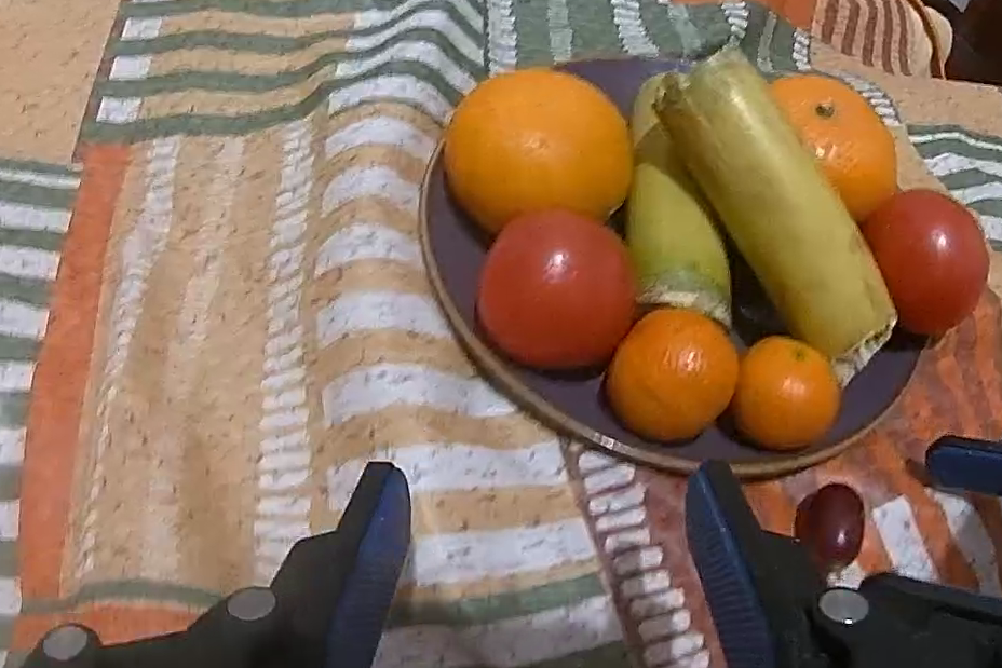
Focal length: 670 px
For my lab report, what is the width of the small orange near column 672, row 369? About 3.3 cm.
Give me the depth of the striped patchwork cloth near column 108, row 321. About 18.9 cm.
